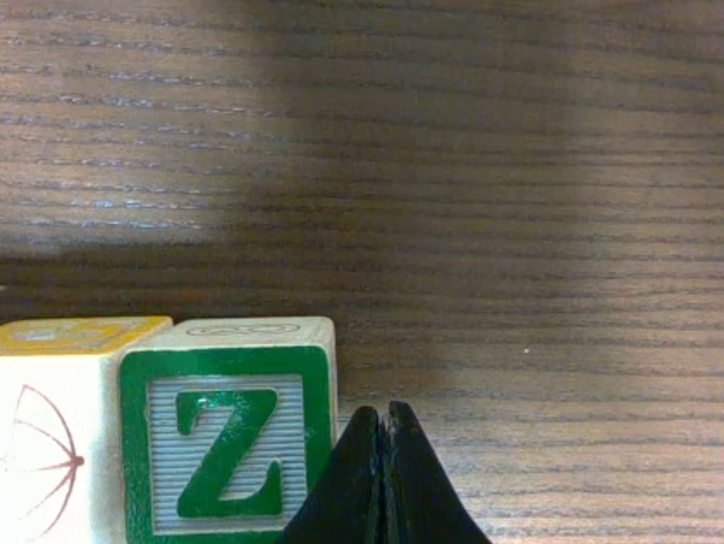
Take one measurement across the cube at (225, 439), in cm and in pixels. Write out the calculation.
Real size ≈ 3.0 cm
Edges: (122, 442), (335, 436)
Size in the image = √((335 - 122)² + (442 - 436)²) = 213 px
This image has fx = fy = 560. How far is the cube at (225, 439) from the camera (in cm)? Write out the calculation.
Distance from the camera = focal length · real size / size in the image = 560 · 3.0 / 213 = 7.9 cm
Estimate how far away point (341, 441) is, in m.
0.078
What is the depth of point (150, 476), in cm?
7.9
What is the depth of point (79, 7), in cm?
10.6
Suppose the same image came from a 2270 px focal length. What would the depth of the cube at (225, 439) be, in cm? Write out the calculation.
Distance from the camera = focal length · real size / size in the image = 2270 · 3.0 / 213 = 32.0 cm
